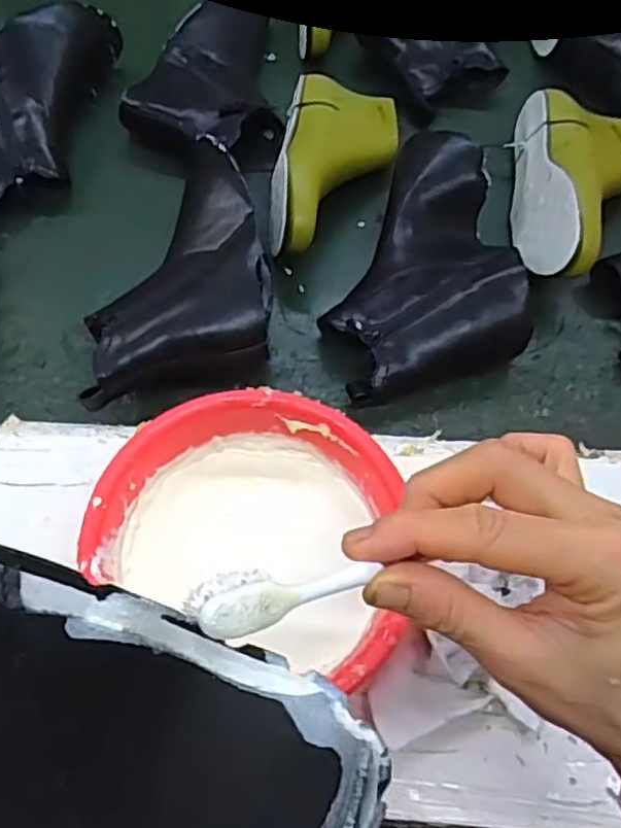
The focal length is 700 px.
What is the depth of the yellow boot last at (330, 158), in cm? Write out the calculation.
Edge pixels: (322, 74), (276, 257)
Physical size ≈ 17.3 cm
Size in the image = sqrt((322 - 276)^2 + (257 - 74)^2) = 189 px
Depth = focal length * physical size / size in the image = 700 * 17.3 / 189 = 64.1 cm
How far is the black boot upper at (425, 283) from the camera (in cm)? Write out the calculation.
Edge pixels: (411, 136), (494, 366)
Physical size ≈ 20.6 cm
Size in the image = sqrt((494 - 411)^2 + (366 - 136)^2) = 245 px
Depth = focal length * physical size / size in the image = 700 * 20.6 / 245 = 58.9 cm
